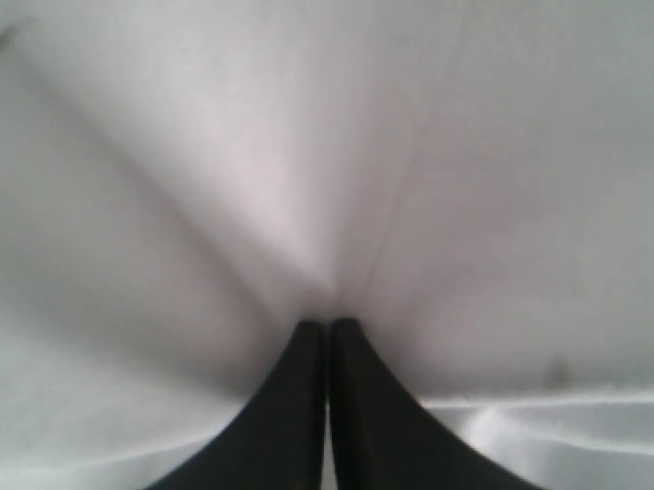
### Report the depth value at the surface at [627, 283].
Approximately 111 mm

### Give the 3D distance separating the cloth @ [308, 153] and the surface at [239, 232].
Approximately 23 mm

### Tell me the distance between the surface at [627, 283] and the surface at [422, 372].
Approximately 49 mm

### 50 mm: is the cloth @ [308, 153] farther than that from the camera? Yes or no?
Yes

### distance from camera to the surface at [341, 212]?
Approximately 110 mm

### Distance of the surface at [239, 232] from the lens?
Approximately 112 mm

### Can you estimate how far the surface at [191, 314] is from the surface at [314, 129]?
Approximately 51 mm

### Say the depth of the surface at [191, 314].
Approximately 117 mm

